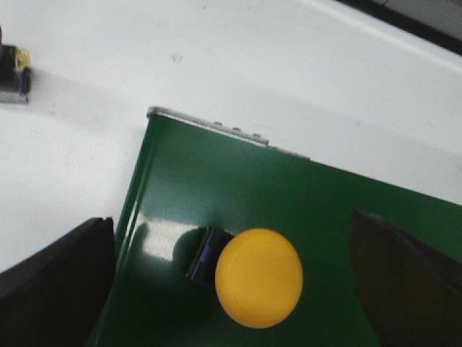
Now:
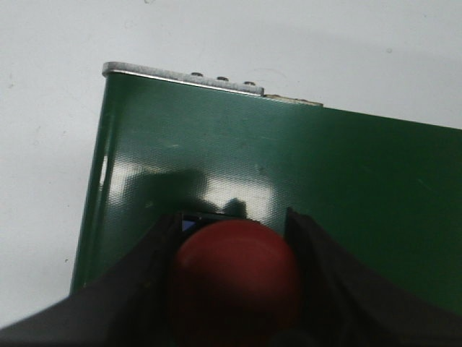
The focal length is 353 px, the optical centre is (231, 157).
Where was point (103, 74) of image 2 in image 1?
[147, 115]
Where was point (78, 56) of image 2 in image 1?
[113, 97]
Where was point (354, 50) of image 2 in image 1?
[331, 119]
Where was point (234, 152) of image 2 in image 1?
[243, 187]
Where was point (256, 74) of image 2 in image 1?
[255, 129]
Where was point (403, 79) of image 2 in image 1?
[367, 146]
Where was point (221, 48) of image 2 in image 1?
[228, 105]
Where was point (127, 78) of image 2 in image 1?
[166, 120]
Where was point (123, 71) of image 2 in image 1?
[166, 115]
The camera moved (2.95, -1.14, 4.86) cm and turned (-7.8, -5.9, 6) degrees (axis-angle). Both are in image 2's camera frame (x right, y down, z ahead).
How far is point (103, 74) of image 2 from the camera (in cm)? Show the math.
In image 1: (147, 115)
Lens distortion: small
Without the rotation = (147, 115) rotated by (7.8, 5.9, -6) degrees = (177, 74)
Shift in x = 177 - 103 = 74 px
Pixels from centre = 177 - 231 = -54 px
Depth = (focal length × move right - pixels from centre × move ahead) / shift = (353 × 2.95 - (-54) × 4.86) / 74 = (1041.35 - (-262.44)) / 74 = 1303.79 / 74 = 17.6 cm
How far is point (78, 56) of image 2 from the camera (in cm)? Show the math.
In image 1: (113, 97)
Lens distortion: small
Without the rotation = (113, 97) rotated by (7.8, 5.9, -6) degrees = (141, 60)
Shift in x = 141 - 78 = 63 px
Pixels from centre = 141 - 231 = -90 px
Depth = (focal length × move right - pixels from centre × move ahead) / shift = (353 × 2.95 - (-90) × 4.86) / 63 = (1041.35 - (-437.4)) / 63 = 1478.75 / 63 = 23.5 cm
